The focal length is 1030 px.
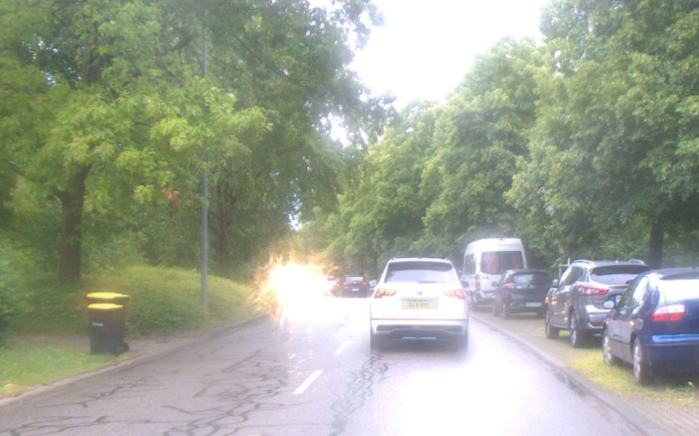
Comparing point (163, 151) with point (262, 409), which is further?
point (163, 151)

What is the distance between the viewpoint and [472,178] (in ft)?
199

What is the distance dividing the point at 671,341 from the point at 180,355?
1090 cm

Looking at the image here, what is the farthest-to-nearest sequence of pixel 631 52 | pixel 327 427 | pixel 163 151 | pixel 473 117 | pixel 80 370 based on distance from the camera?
pixel 473 117 → pixel 631 52 → pixel 163 151 → pixel 80 370 → pixel 327 427

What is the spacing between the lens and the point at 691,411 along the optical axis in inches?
398

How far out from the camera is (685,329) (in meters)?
12.0

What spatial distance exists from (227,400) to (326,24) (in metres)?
12.9

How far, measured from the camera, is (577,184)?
1090 inches

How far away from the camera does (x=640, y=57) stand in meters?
25.7

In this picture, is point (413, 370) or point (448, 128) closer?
point (413, 370)

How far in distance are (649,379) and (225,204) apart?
31.4m

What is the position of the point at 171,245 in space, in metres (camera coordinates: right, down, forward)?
(-8.18, 1.24, 48.66)

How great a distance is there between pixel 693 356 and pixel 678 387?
16.1 inches

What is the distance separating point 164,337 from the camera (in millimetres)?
23804

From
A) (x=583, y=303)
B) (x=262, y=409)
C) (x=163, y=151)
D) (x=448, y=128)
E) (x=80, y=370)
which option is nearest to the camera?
(x=262, y=409)

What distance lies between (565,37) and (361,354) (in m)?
22.0

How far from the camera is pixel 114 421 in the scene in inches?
422

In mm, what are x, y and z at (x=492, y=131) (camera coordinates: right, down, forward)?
(8315, -4869, 59587)

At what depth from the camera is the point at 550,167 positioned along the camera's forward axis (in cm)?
2910

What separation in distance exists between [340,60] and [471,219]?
4230 cm

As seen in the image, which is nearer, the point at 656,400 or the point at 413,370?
the point at 656,400

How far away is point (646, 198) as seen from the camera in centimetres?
2672

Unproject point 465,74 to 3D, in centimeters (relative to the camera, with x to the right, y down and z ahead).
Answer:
(723, -852, 6384)
